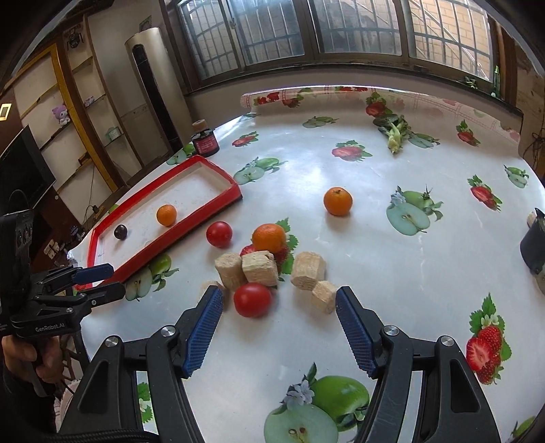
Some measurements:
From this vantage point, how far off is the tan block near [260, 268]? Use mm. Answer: 188 millimeters.
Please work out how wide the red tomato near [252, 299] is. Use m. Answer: 0.034 meters.
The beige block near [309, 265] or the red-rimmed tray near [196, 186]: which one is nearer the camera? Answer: The beige block.
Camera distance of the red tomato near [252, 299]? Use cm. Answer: 17.3 centimeters.
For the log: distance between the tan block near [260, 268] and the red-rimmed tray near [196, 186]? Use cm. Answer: 26.1 centimeters.
